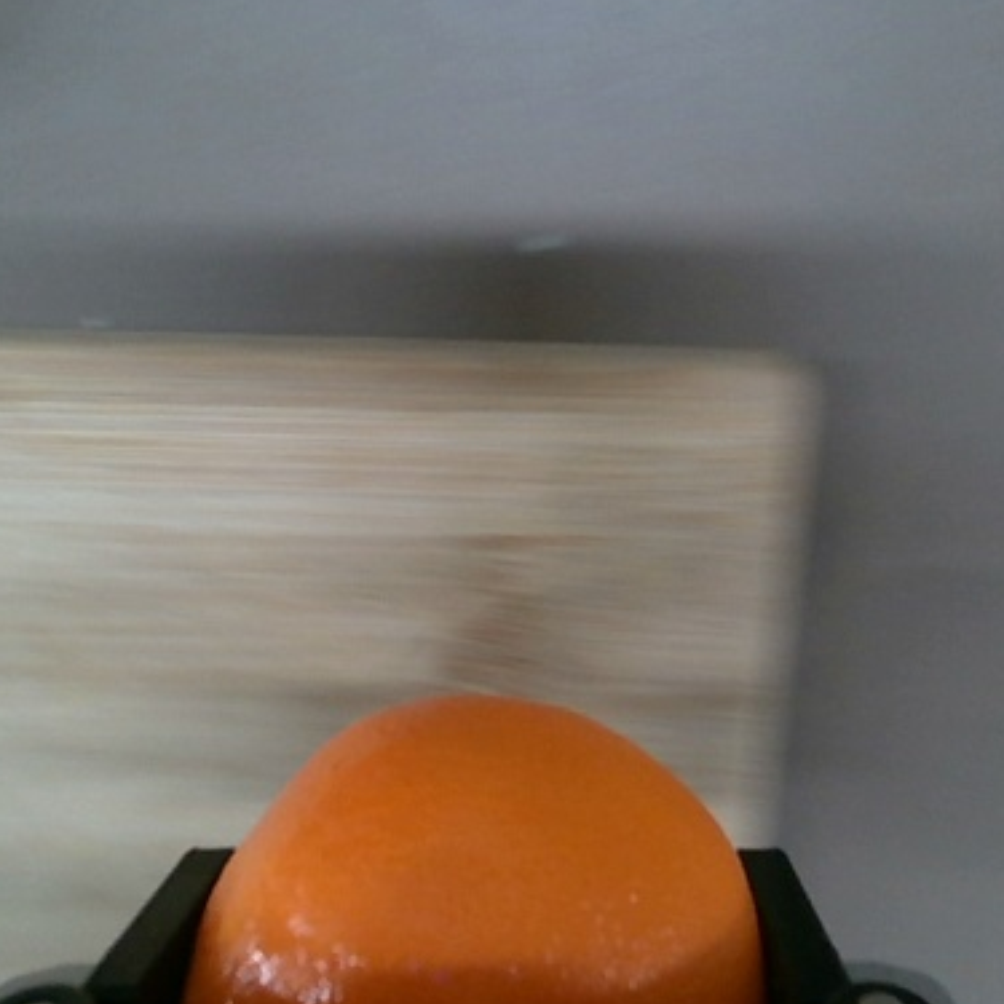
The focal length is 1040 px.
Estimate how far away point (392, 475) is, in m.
0.194
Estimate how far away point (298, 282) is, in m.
0.195
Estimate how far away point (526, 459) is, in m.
0.193
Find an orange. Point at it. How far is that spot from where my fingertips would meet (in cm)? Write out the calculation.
Where the fingertips would meet: at (486, 885), depth ≈ 16.4 cm
Orange: at (480, 916), depth ≈ 11.1 cm
Forward = object depth - fingertip depth = 11.1 - 16.4 = -5.3 cm
Right of the fingertips ≈ 0.3 cm
Down from the fingertips ≈ -1.7 cm
Straight-line distance = √(forward² + right² + down²) = √((-5.3)² + 0.3² + (-1.7)²) = 5.6 cm
